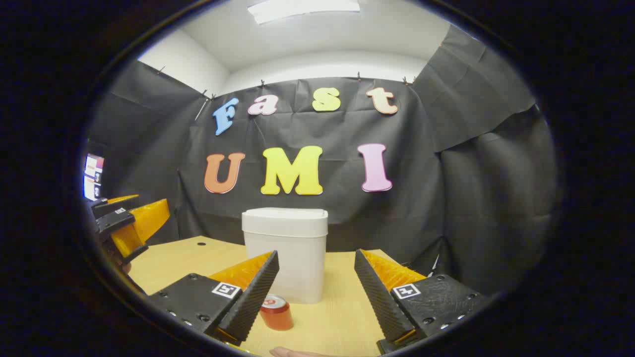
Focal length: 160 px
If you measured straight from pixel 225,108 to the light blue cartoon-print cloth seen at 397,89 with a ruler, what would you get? I don't see the light blue cartoon-print cloth anywhere in the frame.
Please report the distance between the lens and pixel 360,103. around 0.913 m
